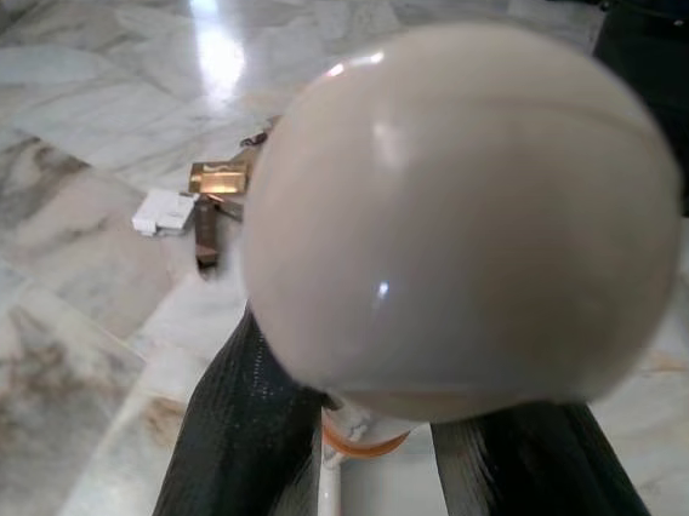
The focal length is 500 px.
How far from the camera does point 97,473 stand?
2.469 feet

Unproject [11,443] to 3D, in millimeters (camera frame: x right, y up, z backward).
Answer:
(-524, -293, -775)

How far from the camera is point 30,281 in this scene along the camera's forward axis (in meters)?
0.971

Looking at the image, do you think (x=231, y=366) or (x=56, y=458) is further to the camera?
(x=56, y=458)

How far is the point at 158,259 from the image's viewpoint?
1.022 metres

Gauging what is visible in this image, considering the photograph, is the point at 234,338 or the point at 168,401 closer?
the point at 234,338

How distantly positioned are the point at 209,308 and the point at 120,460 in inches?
11.78

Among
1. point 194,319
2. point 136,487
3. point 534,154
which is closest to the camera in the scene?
point 534,154

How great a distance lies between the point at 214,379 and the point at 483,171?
0.045 m

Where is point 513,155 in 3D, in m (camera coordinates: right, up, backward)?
(0.020, 0.012, -0.057)

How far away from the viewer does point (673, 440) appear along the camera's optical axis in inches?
33.10

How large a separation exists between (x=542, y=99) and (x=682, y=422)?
40.01 inches

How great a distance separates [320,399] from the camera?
2.61 inches

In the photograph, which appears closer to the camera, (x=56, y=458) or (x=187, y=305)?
(x=56, y=458)

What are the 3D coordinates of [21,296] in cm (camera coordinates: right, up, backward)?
(-62.6, -7.4, -94.9)

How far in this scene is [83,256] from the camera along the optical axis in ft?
3.350

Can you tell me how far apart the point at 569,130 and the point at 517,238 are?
17 millimetres

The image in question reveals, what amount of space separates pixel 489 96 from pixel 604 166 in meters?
0.017

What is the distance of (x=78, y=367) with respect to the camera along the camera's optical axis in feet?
2.819

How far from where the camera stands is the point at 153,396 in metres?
0.833

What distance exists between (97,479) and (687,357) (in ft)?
3.410

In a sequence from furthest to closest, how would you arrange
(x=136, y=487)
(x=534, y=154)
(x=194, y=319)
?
(x=194, y=319), (x=136, y=487), (x=534, y=154)

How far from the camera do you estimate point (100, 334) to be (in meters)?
0.901
